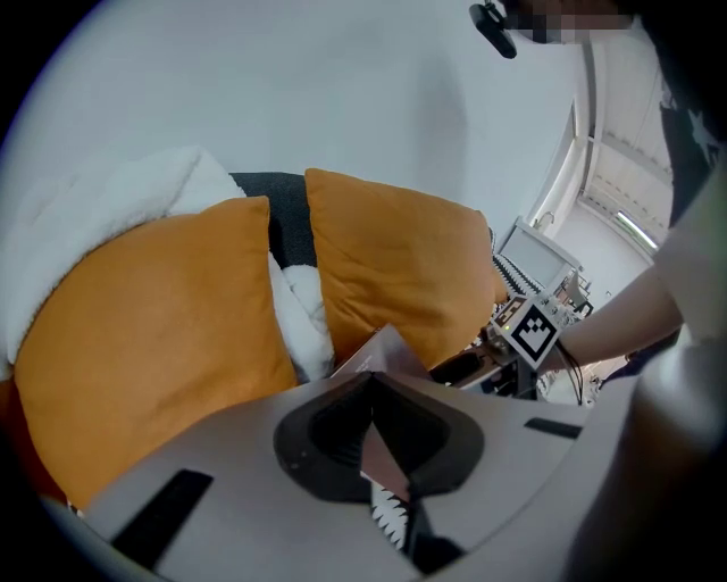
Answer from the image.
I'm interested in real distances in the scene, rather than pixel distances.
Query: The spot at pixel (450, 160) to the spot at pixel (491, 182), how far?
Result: 0.304 meters
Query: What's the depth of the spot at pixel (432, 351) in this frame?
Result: 0.293 meters
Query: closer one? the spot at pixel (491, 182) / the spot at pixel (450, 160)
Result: the spot at pixel (450, 160)
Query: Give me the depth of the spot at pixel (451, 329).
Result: 0.308 meters
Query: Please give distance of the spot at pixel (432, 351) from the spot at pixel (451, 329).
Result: 0.061 meters
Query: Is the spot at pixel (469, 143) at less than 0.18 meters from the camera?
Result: no
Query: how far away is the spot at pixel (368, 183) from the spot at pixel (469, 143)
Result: 0.454 meters
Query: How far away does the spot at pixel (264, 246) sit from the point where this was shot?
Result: 0.183 meters
